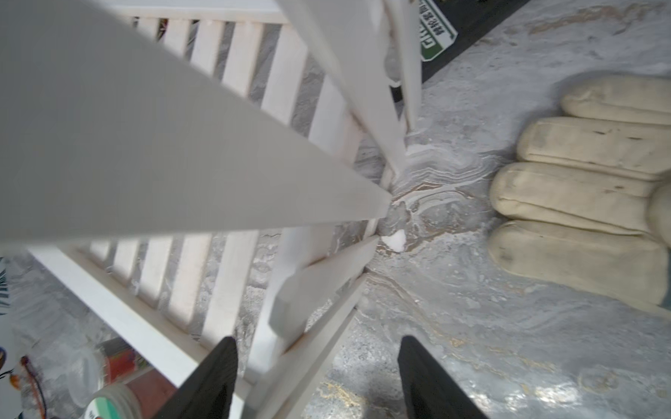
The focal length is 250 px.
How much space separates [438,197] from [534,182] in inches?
2.50

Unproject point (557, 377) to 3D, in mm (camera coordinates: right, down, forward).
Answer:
(164, 116, 197)

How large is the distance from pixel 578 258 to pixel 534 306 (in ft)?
0.15

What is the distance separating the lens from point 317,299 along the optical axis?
11.1cm

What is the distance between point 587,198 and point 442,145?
101 mm

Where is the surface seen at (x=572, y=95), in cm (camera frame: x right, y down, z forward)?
(16.5, -7.4, 18.6)

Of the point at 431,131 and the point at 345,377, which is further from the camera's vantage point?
the point at 345,377

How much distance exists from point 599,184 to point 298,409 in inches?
9.21

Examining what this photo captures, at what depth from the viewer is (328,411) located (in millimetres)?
250

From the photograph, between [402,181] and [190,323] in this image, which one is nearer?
[190,323]

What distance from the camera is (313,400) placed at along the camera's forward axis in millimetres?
255

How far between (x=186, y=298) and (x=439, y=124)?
225mm

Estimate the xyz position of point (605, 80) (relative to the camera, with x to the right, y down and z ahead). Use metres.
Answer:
(0.180, -0.081, 0.180)

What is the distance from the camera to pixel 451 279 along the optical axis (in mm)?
220

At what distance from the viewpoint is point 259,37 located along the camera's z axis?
0.13 metres

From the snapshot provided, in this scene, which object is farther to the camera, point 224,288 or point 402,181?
point 402,181

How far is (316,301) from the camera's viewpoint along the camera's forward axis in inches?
4.37

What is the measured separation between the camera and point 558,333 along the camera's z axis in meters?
0.20

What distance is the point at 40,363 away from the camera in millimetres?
424

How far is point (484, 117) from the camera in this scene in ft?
0.69

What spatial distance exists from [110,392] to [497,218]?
401 millimetres
